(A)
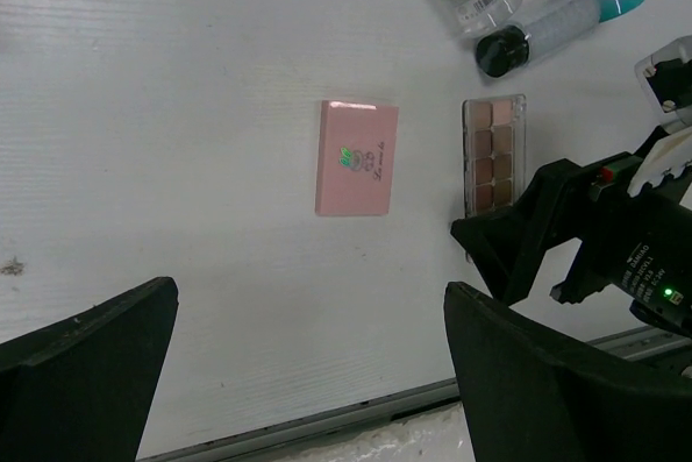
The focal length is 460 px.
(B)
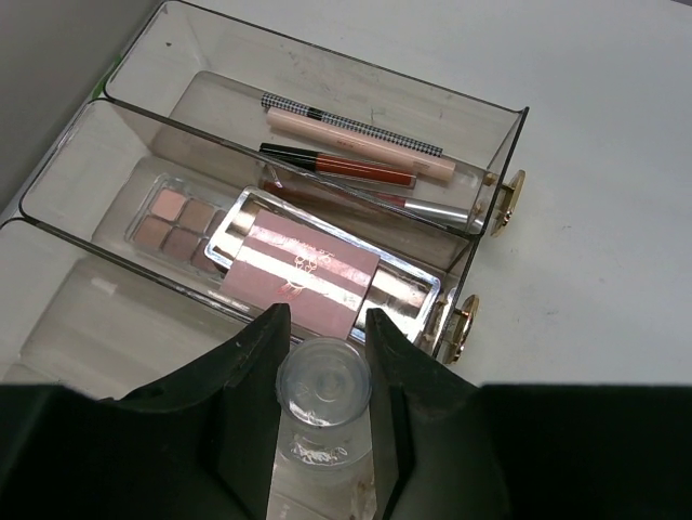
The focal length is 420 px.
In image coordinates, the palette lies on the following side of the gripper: left.
